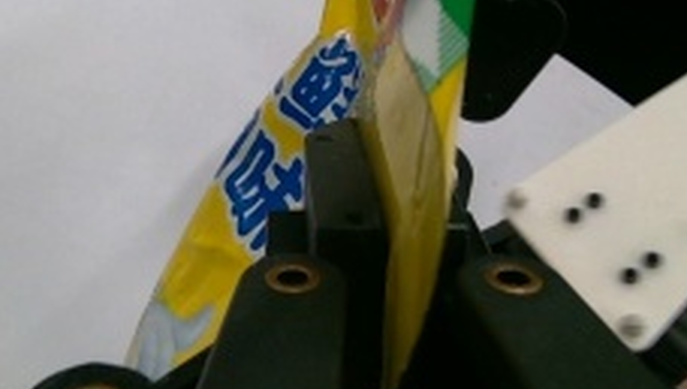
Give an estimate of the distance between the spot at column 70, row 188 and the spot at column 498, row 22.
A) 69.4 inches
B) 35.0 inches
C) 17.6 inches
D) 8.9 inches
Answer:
D) 8.9 inches
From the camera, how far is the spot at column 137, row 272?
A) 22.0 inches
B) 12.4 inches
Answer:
B) 12.4 inches
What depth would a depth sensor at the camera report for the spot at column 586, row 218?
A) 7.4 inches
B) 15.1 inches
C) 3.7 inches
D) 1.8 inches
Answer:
A) 7.4 inches
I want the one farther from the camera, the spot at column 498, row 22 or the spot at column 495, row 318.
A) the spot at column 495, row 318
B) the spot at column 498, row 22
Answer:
B) the spot at column 498, row 22
